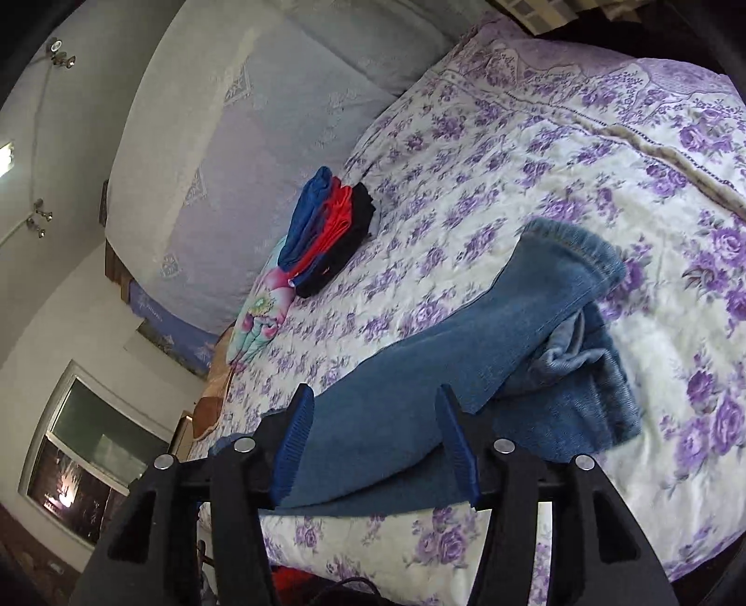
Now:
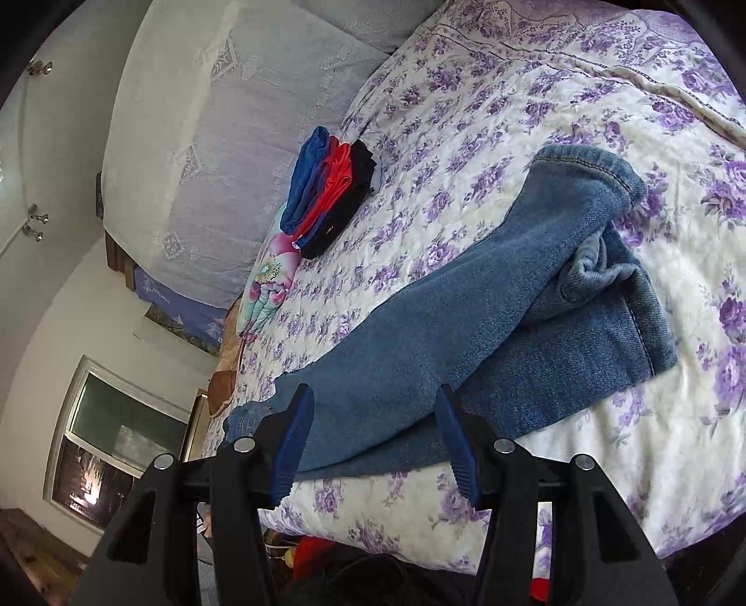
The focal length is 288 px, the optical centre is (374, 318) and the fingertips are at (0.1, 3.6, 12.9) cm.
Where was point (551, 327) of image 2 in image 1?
[522, 401]
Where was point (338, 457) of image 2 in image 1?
[320, 498]
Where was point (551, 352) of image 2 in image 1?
[520, 423]
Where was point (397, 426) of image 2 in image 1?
[378, 475]
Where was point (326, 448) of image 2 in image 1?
[309, 488]
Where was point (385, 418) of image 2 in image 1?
[368, 466]
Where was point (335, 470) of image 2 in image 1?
[317, 509]
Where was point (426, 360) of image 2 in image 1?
[409, 417]
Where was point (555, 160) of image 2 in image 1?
[543, 235]
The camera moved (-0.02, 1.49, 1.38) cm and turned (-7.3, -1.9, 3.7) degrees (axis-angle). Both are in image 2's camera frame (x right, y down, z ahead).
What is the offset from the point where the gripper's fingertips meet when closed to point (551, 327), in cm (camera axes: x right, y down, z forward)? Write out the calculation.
Same point in image 1: (522, 401)
Lens distortion: too large to triangulate
Depth by eye ≈ 11.7 cm
Right of the camera ≈ 8.3 cm
Down from the camera ≈ 0.4 cm
From the fingertips = (right, down, depth) - fingertips = (8.3, 0.4, 11.7) - (0.1, 3.6, 12.9) = (8.2, -3.2, -1.2) cm
Between the fingers? no
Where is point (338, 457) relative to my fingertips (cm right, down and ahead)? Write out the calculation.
Same point in image 1: (320, 498)
Lens distortion: too large to triangulate
Depth by eye ≈ 22.4 cm
Right of the camera ≈ -3.1 cm
Down from the camera ≈ 11.9 cm
From the fingertips = (right, down, depth) - fingertips = (-3.1, 11.9, 22.4) - (0.1, 3.6, 12.9) = (-3.2, 8.3, 9.5) cm
Between the fingers? no
